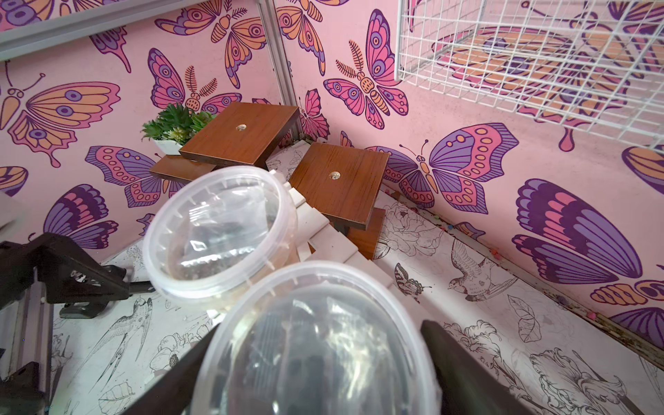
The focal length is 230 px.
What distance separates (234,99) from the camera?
650 mm

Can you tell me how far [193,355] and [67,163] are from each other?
662 millimetres

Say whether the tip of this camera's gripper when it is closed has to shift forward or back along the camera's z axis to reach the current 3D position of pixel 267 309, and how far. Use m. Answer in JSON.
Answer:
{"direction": "back", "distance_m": 0.017}

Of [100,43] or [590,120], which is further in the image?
[100,43]

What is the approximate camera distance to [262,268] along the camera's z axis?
0.308 feet

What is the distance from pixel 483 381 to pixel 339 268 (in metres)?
0.049

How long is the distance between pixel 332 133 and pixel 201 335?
54.8cm

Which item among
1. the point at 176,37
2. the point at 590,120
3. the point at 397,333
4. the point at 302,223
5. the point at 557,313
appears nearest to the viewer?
the point at 397,333

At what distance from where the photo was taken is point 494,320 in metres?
0.367

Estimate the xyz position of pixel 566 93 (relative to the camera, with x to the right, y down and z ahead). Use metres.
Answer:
(0.278, -0.118, 0.269)

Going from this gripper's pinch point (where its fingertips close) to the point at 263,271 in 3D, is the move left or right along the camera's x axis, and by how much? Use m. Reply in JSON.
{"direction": "left", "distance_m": 0.026}

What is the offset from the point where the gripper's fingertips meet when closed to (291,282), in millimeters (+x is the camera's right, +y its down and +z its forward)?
(-13, -25, -14)

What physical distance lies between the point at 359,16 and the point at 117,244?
77.9 centimetres

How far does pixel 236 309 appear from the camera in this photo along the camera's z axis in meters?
0.077

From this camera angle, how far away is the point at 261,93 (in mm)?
692

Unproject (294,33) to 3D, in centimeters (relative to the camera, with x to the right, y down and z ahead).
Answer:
(-7.9, -39.6, 58.4)

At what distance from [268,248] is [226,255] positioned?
0.019m

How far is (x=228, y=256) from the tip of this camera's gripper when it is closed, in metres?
0.051

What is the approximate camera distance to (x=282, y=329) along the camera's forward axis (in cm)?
7.5

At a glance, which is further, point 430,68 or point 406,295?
point 406,295

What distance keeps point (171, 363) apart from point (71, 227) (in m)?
0.417

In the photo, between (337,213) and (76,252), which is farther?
(337,213)

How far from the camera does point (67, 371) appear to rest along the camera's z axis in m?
0.412

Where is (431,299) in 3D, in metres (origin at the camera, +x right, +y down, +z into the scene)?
(0.180, 0.154, 0.400)

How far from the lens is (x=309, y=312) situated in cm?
7.8

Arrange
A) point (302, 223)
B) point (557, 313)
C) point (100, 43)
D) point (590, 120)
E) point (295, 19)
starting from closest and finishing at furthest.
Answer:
1. point (302, 223)
2. point (590, 120)
3. point (557, 313)
4. point (100, 43)
5. point (295, 19)

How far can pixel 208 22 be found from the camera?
538mm
